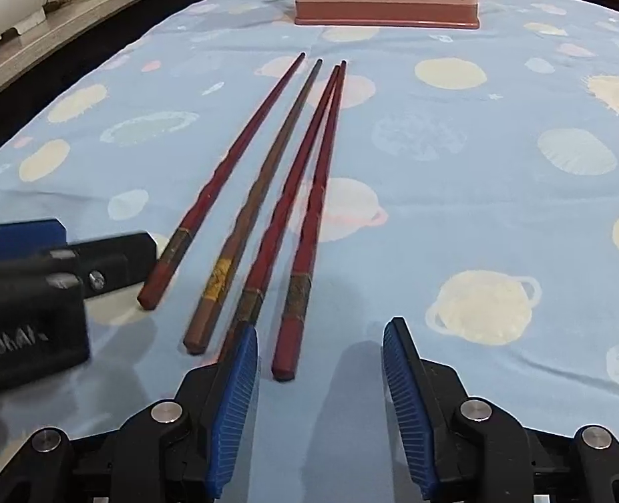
- closest to cam between pixel (54, 447) and pixel (5, 195)?
- pixel (54, 447)
- Can you tell how far pixel (243, 142) is from the camera?
- around 8.8 inches
- What depth does the camera see pixel (101, 408) at?
- around 5.0 inches
- Estimate the distance from the camera to pixel (81, 470).
- around 2.6 inches
